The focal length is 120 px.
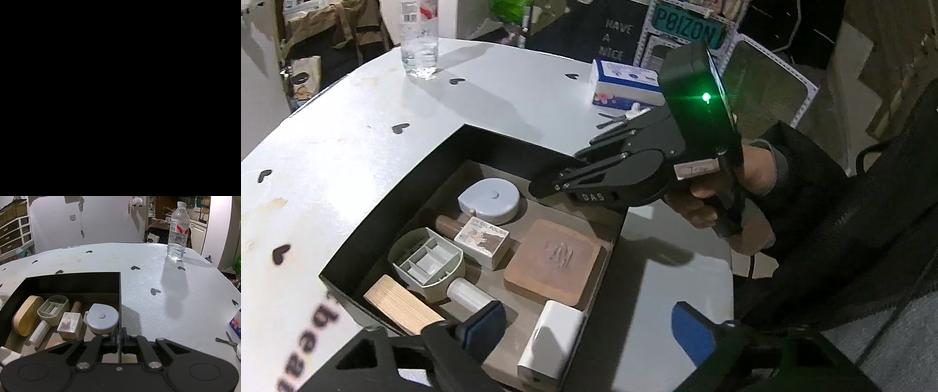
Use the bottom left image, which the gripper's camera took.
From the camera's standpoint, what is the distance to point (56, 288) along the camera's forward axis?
21.3 centimetres

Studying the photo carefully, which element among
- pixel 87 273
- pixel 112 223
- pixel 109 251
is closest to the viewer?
pixel 87 273

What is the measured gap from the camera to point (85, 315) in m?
0.208

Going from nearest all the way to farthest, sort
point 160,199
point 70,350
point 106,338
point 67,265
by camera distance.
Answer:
point 70,350 < point 106,338 < point 67,265 < point 160,199

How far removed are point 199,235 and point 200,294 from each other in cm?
189.6

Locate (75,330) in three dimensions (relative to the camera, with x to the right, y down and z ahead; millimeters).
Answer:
(-65, 52, 162)

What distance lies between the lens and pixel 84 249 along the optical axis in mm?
492

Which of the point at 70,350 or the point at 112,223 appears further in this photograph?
the point at 112,223

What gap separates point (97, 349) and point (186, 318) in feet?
0.645

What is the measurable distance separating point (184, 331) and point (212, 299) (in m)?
0.148

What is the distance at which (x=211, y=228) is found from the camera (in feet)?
3.859

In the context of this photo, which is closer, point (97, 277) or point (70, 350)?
point (70, 350)

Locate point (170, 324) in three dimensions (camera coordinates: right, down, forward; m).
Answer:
(0.086, 0.053, 0.196)

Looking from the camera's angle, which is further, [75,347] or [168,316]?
[168,316]

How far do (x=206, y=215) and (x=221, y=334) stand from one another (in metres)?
2.410

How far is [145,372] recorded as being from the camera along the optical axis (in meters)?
0.048

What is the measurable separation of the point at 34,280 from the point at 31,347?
12.7 cm

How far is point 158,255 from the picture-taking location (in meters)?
0.433

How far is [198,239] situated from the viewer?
154.1cm

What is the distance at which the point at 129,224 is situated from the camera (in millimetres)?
987

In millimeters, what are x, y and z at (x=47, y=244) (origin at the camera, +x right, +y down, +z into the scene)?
(-731, -508, 1005)

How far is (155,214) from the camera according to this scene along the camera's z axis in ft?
8.553

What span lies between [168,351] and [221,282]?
40.2 cm
